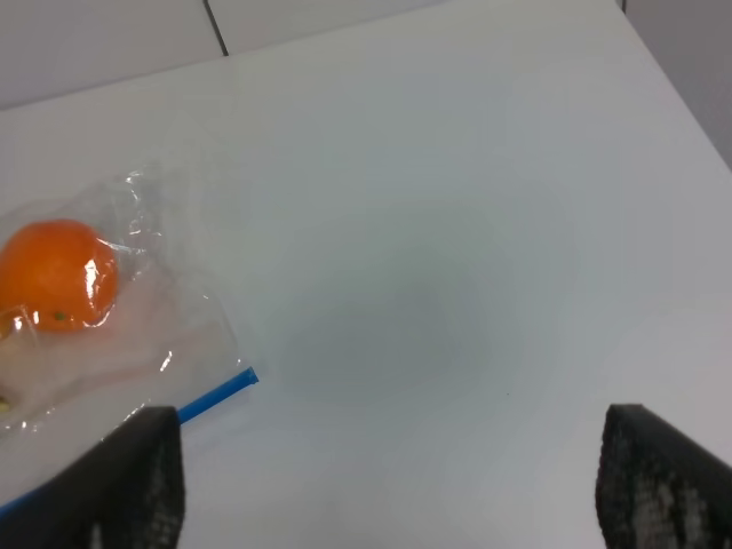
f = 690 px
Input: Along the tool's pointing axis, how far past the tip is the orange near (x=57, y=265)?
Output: 0.336 metres
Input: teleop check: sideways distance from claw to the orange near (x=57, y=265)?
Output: Left by 0.208 metres
